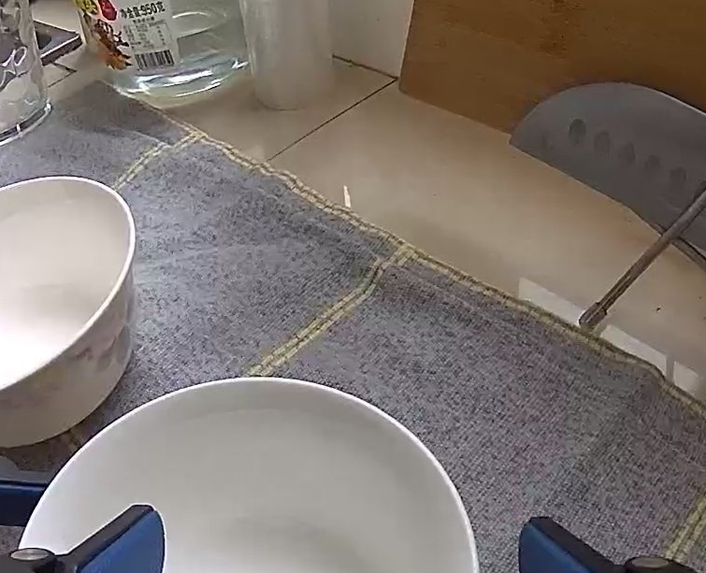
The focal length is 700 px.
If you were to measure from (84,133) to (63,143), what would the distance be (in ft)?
0.045

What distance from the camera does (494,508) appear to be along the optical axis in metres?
0.207

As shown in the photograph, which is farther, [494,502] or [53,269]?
[53,269]

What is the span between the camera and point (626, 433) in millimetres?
221

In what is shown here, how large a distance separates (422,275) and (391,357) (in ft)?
0.137

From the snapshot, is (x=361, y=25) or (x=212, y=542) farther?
(x=361, y=25)

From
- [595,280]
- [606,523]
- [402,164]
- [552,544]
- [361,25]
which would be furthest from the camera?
[361,25]

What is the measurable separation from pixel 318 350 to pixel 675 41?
0.169 m

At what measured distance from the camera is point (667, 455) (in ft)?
0.704

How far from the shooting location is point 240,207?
1.020ft

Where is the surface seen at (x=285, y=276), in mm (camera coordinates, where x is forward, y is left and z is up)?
(279, 27, 4)

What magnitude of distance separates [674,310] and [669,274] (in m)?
0.021

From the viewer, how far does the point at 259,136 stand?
1.201ft

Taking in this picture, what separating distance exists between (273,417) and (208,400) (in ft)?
0.058

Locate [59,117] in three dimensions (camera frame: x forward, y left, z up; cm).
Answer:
(40.0, 18.1, 10.9)

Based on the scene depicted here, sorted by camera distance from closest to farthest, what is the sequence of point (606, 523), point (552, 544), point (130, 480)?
point (552, 544), point (130, 480), point (606, 523)

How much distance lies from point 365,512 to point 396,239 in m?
0.141

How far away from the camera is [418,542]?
0.162m

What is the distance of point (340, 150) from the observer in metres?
0.351

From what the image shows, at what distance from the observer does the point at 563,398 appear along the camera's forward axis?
0.234 m

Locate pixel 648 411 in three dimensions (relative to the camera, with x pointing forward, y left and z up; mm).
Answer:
(227, -104, -42)

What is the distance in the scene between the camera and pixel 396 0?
366 mm

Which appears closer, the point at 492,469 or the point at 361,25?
the point at 492,469
